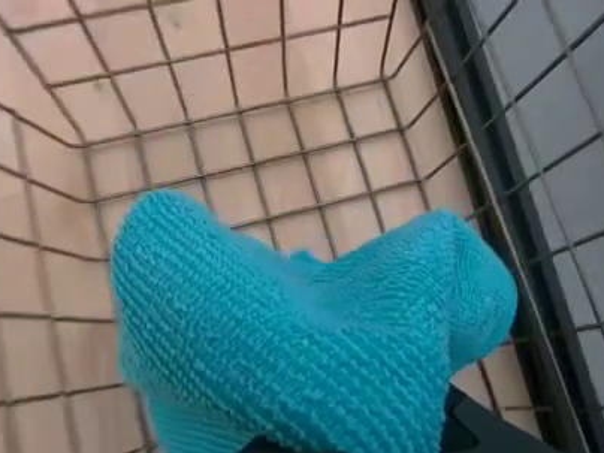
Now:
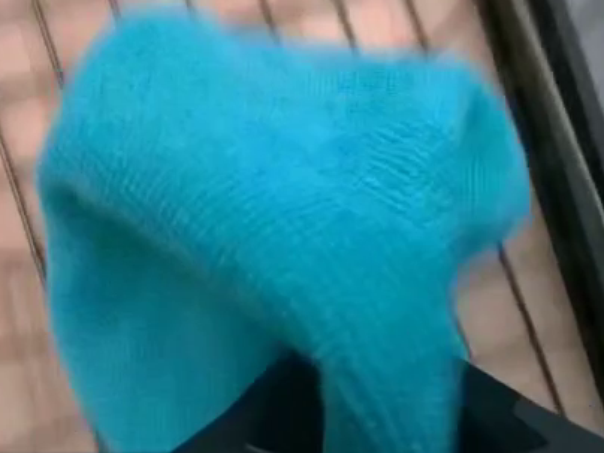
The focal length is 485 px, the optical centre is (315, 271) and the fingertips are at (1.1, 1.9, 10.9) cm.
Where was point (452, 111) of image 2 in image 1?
[438, 248]
